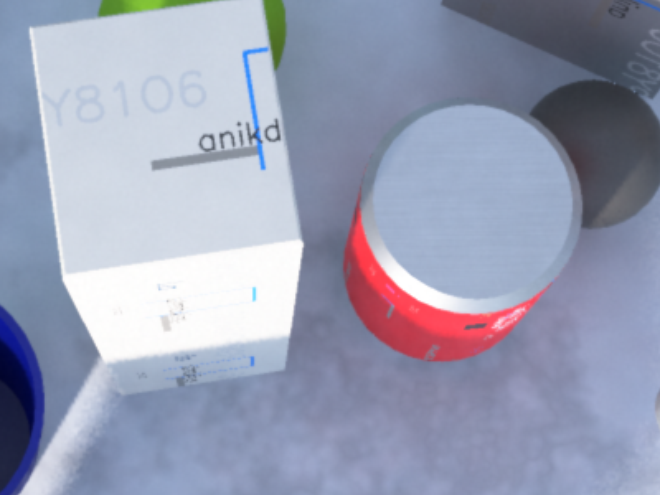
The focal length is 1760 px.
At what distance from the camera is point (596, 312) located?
68.5cm

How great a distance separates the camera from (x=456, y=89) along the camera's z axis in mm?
703

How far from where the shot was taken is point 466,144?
1.913 ft

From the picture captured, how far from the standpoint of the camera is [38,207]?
2.244 feet

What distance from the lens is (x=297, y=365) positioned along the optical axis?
26.59 inches

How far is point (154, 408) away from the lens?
0.669 m

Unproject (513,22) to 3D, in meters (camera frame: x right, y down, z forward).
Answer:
(0.073, -0.089, 0.693)

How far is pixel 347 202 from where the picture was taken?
0.690 meters

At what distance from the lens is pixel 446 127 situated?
58.4 cm

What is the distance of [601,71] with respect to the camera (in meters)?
0.701
